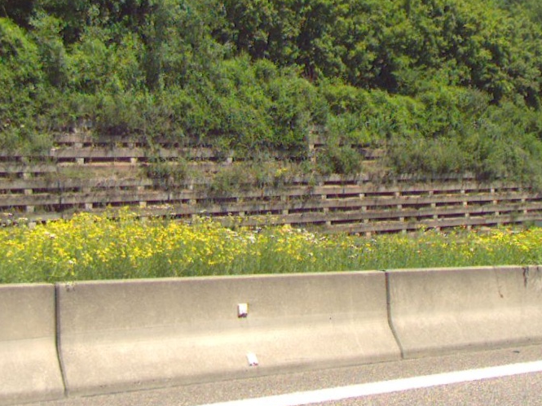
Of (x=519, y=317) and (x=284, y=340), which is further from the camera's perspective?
(x=519, y=317)

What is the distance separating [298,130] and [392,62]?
1366 centimetres

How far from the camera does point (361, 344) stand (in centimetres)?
772

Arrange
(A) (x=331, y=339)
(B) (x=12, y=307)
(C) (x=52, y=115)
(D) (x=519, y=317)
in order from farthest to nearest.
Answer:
(C) (x=52, y=115)
(D) (x=519, y=317)
(A) (x=331, y=339)
(B) (x=12, y=307)

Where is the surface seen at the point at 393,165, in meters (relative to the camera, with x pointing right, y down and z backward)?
(5.96, -1.82, -41.23)

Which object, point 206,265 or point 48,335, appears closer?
point 48,335

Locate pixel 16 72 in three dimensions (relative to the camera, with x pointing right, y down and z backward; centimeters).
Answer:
(-973, -483, -2972)

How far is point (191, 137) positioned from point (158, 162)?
7.08 ft

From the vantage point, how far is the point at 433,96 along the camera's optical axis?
4391cm

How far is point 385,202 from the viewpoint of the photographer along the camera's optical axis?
40.5 m

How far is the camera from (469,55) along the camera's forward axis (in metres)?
51.9

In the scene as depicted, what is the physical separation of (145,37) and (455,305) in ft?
111

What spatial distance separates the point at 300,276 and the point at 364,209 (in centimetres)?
3220

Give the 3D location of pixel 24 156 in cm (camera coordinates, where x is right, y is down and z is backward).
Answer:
(-934, -170, -2949)

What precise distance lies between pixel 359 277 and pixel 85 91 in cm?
2574

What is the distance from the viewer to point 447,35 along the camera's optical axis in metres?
52.7

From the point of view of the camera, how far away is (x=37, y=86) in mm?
30483

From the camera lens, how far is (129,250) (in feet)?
22.3

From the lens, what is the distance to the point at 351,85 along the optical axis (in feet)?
136

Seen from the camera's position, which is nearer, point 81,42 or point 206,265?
point 206,265

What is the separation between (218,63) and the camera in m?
36.0

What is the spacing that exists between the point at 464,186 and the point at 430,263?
116 ft

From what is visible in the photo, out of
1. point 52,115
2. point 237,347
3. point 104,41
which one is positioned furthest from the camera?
point 104,41
